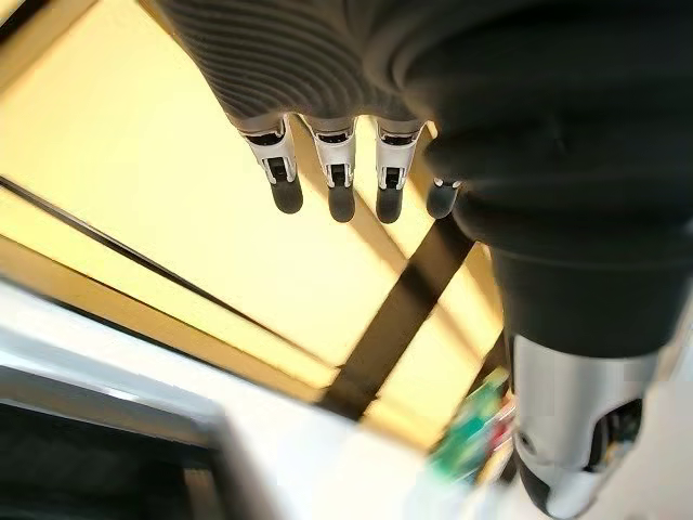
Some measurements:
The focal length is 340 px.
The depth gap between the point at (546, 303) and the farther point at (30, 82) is 19.5 centimetres.
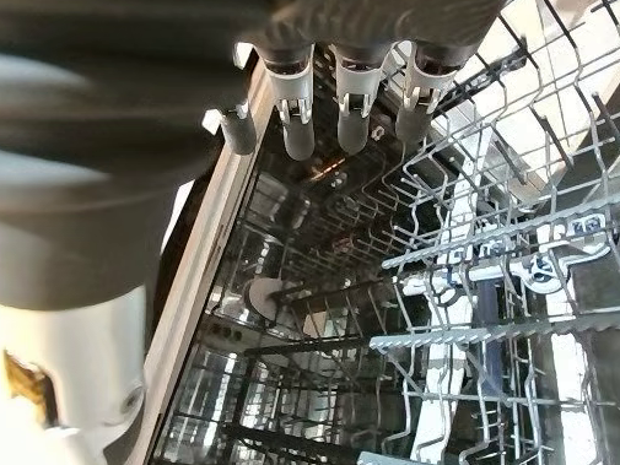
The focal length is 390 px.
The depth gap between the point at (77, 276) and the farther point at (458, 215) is 36.8 centimetres.
